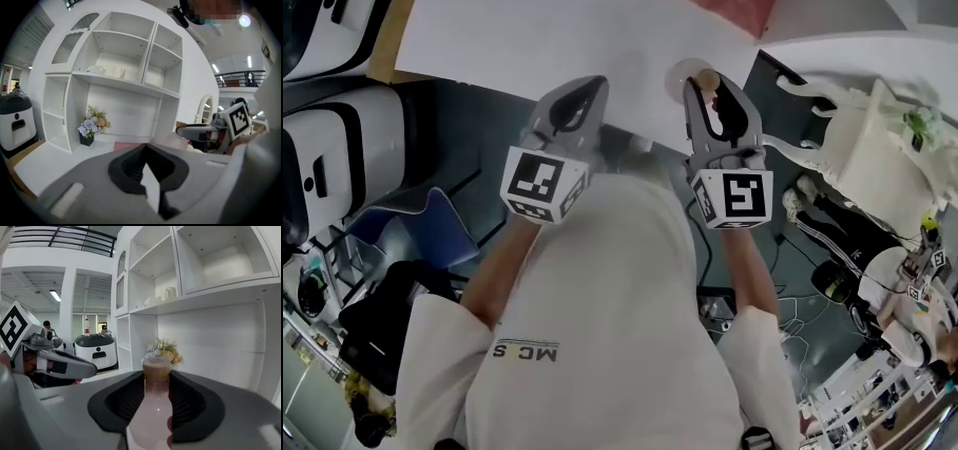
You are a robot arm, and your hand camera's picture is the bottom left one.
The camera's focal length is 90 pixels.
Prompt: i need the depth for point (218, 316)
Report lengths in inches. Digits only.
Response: 14.1

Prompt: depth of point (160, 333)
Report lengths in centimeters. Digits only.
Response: 73.3

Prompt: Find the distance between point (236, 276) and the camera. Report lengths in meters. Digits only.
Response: 0.238

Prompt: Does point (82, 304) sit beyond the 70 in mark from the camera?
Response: Yes

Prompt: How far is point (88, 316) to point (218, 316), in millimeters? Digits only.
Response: 6448

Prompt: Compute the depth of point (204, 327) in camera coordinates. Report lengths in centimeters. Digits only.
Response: 43.5

